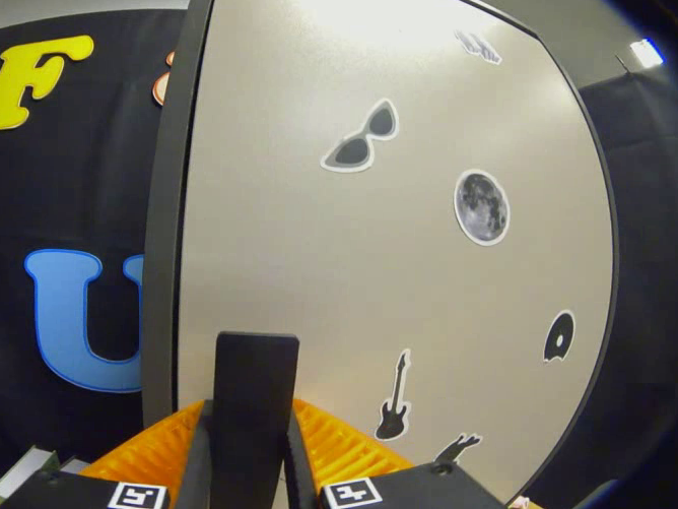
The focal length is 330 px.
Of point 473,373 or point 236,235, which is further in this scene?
point 473,373

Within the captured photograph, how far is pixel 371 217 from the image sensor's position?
162 mm

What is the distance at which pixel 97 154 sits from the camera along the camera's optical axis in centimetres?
47.1

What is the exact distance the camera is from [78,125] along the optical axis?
44.9 cm

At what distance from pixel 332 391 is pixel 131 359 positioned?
517 millimetres

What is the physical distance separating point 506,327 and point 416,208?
0.104 metres

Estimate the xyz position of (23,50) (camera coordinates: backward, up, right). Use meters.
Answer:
(-0.359, 0.588, -0.676)

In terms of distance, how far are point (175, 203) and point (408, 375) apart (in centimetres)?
15.3

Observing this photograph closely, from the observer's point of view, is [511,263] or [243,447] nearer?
[243,447]

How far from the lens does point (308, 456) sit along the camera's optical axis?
88 millimetres

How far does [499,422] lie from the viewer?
0.623ft

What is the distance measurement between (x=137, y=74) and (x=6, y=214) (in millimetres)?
428

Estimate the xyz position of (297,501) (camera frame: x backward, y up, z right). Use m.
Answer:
(-0.064, -0.073, -0.004)

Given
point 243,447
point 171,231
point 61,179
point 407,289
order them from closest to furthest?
point 243,447, point 171,231, point 407,289, point 61,179

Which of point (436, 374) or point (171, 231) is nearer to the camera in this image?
point (171, 231)

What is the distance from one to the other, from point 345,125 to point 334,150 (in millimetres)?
19

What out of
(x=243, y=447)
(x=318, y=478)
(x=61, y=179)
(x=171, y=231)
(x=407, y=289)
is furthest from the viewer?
(x=61, y=179)

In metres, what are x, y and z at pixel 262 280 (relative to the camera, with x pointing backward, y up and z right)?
(-0.145, -0.014, -0.034)

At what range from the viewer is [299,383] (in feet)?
0.483

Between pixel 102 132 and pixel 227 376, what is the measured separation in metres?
0.629

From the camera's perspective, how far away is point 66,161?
0.442 metres

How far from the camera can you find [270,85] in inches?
5.96

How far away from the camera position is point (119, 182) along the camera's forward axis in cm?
49.2
